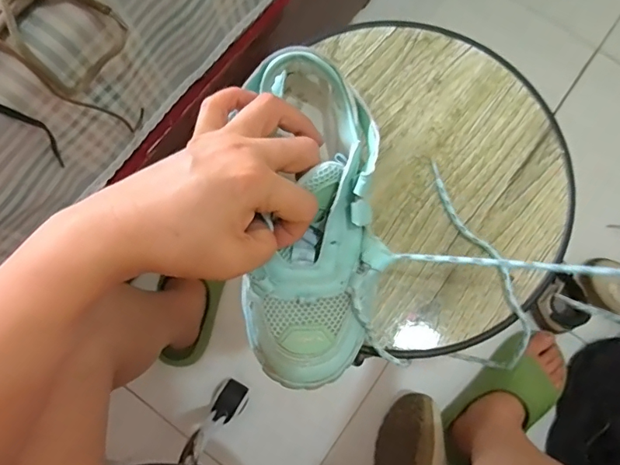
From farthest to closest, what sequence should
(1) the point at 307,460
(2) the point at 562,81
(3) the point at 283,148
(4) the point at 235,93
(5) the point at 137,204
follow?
(2) the point at 562,81 → (1) the point at 307,460 → (4) the point at 235,93 → (3) the point at 283,148 → (5) the point at 137,204

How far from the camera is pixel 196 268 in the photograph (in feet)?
0.800

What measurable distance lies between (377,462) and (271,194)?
23.78 inches

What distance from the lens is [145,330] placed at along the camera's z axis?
0.469m

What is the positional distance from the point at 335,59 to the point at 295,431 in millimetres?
580

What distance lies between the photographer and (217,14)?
49.7cm

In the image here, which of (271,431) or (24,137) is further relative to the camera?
(271,431)

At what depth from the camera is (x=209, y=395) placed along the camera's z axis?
0.730 m

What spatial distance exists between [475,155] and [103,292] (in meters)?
0.300

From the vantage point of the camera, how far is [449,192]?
375 millimetres

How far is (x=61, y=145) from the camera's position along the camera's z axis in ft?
1.413

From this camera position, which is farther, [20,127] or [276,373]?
[20,127]

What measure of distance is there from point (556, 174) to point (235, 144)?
0.906 feet

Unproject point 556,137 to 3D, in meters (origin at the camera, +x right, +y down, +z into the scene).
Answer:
(0.209, -0.081, 0.387)

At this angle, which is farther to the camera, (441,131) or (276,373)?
(441,131)

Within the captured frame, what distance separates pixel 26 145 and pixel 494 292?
40.8 cm

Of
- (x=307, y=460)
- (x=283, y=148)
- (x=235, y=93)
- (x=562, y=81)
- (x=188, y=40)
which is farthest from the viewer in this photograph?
(x=562, y=81)

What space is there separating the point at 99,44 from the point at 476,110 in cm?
32.7

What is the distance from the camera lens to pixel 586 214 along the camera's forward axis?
0.799m

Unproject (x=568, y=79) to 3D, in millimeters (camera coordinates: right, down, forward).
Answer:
(491, -290, 867)

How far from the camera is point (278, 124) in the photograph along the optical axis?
0.929 feet

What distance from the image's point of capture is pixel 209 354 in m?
0.741

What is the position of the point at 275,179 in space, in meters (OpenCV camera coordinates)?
(-0.019, -0.029, 0.250)
